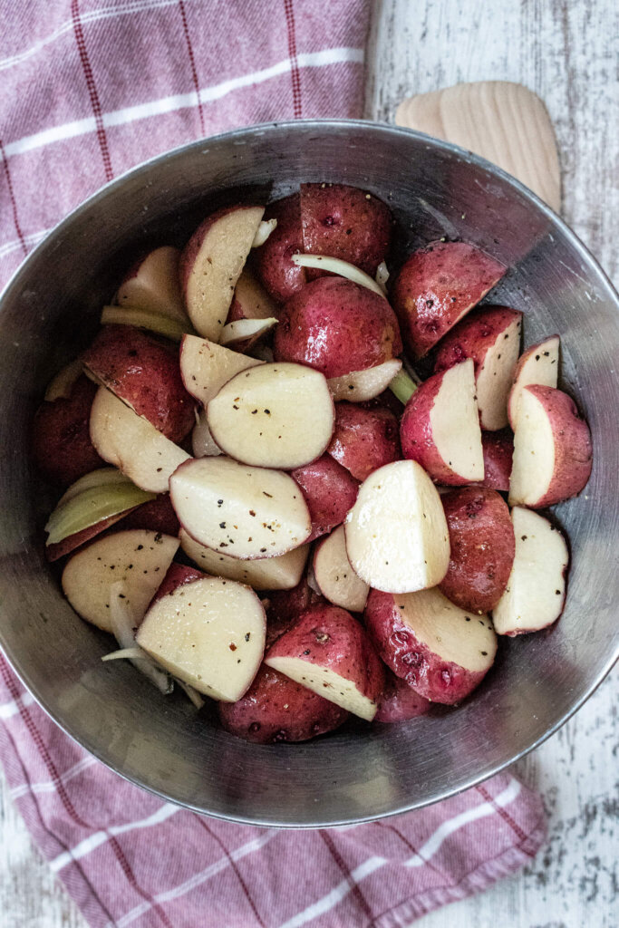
**Question:** How far does the wooden spatula lie from the point of view of this shot?
**Answer:** 44.8 cm, roughly.

**Question:** For this image, determine the depth of the halved red potato @ [238, 507].
**Answer:** 38.5 cm.

**Question:** How far away from the viewer does point [552, 53] sit?
**Answer:** Close to 45.0 cm.

**Question:** what depth is point [322, 267] at
**Answer:** Depth: 39.3 cm.

**Question:** distance from camera to point [178, 622]?
**Answer:** Around 39.3 cm.

**Question:** distance from camera to point [334, 294]?
**Answer:** About 38.2 cm.

**Question:** How much distance lies between the wooden spatula @ [494, 129] and the halved red potato @ [238, 507], point to point?
**Answer:** ~19.6 cm

